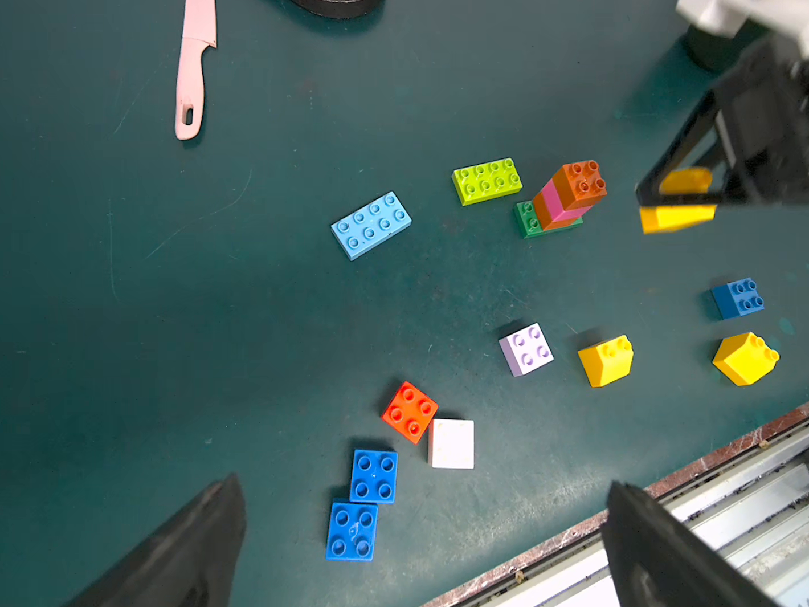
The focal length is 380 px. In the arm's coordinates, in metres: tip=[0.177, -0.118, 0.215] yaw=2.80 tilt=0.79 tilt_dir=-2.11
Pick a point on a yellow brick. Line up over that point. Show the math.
Yellow brick: pixel (674, 216)
Going straight down, the gripper lands at: (374, 451)
Error right in the image ~ 0.187 m
Error up in the image ~ 0.139 m
Image right, in the arm's axes = (cos(yaw), sin(yaw)) = (cos(2.80), sin(2.80)) = (-0.942, 0.335)
Image up, in the arm's axes = (-sin(yaw), cos(yaw)) = (-0.335, -0.942)
Move = error right * image right + error up * image up = 0.187 * (-0.942, 0.335) + 0.139 * (-0.335, -0.942) = (-0.223, -0.068) m
New position = tip + move = (0.177, -0.118) + (-0.223, -0.068) = (-0.046, -0.186) m
Distance to move = sqrt((-0.223)**2 + (-0.068)**2) = 0.233 m
Lined up before the move (within 0.02 m)? 0.233 >= 0.02, so no
